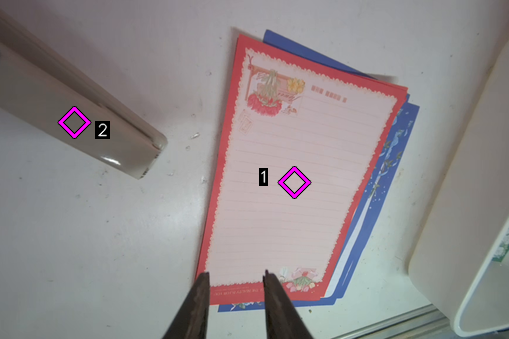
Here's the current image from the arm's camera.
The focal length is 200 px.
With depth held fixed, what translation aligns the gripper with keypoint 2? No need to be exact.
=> To center keypoint 2 on the tool axis, the gripper moves 0.09 m left and 0.06 m up.
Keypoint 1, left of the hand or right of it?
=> In the photo, keypoint 1 is found to the right of the gripper.
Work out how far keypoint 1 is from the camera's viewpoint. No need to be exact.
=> In this image, the depth of keypoint 1 is roughly 0.20 m.
